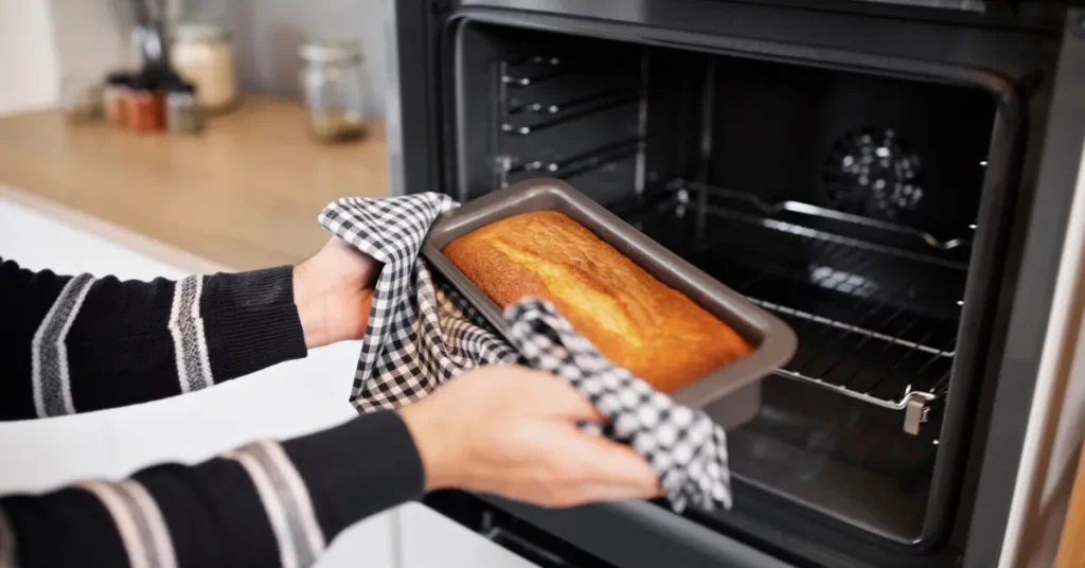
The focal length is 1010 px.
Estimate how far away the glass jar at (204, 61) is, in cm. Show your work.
Edge pixels: (204, 21), (204, 110)
True span ≈ 17.7 cm
Span in the image = 110 - 21 = 89 px
Distance from the camera = focal length × true span / span in the image = 1010 × 17.7 / 89 = 200.9 cm
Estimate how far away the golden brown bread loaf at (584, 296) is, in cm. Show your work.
Edge pixels: (481, 226), (706, 375)
True span ≈ 22.1 cm
Span in the image = √((706 - 481)² + (375 - 226)²) = 270 px
Distance from the camera = focal length × true span / span in the image = 1010 × 22.1 / 270 = 82.7 cm
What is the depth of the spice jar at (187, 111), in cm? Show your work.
Edge pixels: (187, 82), (187, 133)
True span ≈ 9.6 cm
Span in the image = 133 - 82 = 51 px
Distance from the camera = focal length × true span / span in the image = 1010 × 9.6 / 51 = 190.1 cm
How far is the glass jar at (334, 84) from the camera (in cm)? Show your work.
Edge pixels: (331, 39), (338, 141)
True span ≈ 18.8 cm
Span in the image = √((338 - 331)² + (141 - 39)²) = 102 px
Distance from the camera = focal length × true span / span in the image = 1010 × 18.8 / 102 = 186.2 cm
